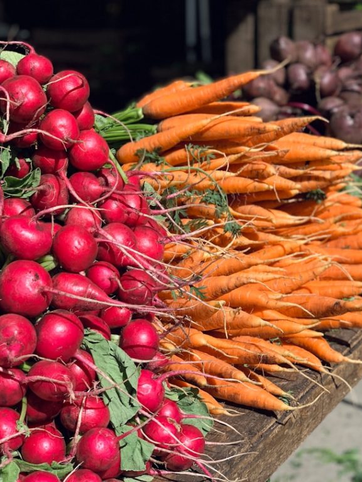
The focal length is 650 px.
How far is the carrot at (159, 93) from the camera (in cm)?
76.3
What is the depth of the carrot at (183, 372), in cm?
56.7
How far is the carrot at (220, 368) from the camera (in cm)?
58.1
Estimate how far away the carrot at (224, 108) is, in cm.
73.7
